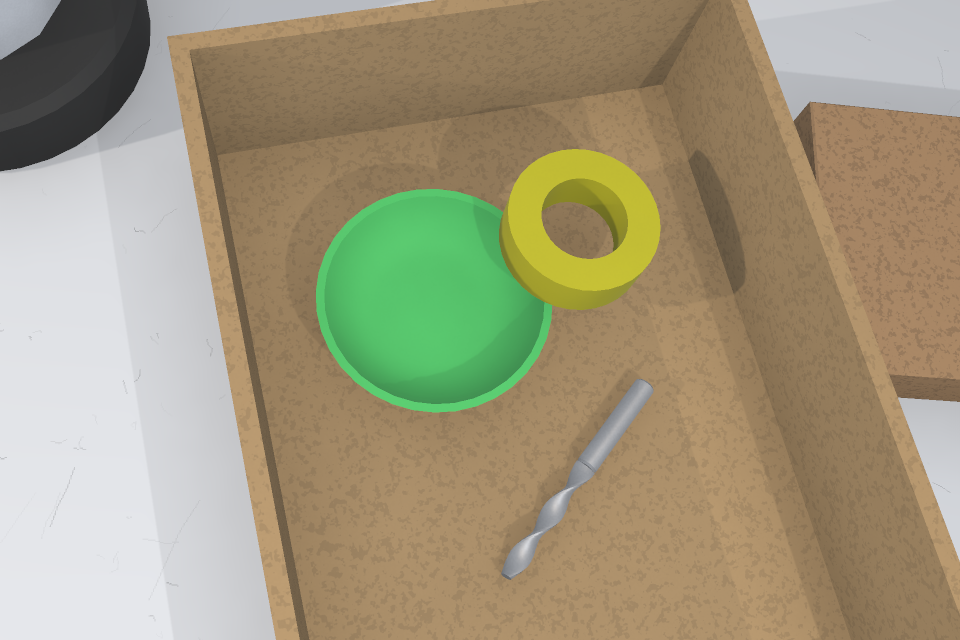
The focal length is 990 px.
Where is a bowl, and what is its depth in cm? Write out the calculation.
Position in the image: (428, 303)
Edges: (375, 203), (480, 404)
Apparent span = √((480 − 375)² + (404 − 203)²) = 227 px
Real span ≈ 8.5 cm
Depth = focal length × real span ÷ apparent span = 990 × 8.5 ÷ 227 = 37.1 cm
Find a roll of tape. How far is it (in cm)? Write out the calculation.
Position in the image: (595, 191)
Edges: (528, 290), (626, 166)
Apparent span = √((626 − 528)² + (290 − 166)²) = 158 px
Real span ≈ 5.9 cm
Depth = focal length × real span ÷ apparent span = 990 × 5.9 ÷ 158 = 37.0 cm
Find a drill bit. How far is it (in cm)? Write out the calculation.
Position in the image: (580, 474)
Edges: (505, 577), (647, 382)
Apparent span = √((647 − 505)² + (577 − 382)²) = 241 px
Real span ≈ 8.9 cm
Depth = focal length × real span ÷ apparent span = 990 × 8.9 ÷ 241 = 36.6 cm
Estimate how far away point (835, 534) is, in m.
0.354
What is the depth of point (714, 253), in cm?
40.0
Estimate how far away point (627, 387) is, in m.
0.378
